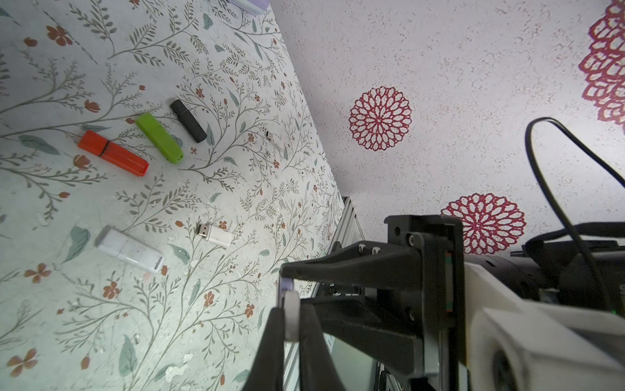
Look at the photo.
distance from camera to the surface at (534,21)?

455 mm

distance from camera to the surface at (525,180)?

581 mm

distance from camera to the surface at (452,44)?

516 mm

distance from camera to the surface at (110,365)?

181 mm

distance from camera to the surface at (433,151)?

634 mm

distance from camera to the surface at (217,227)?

283 mm

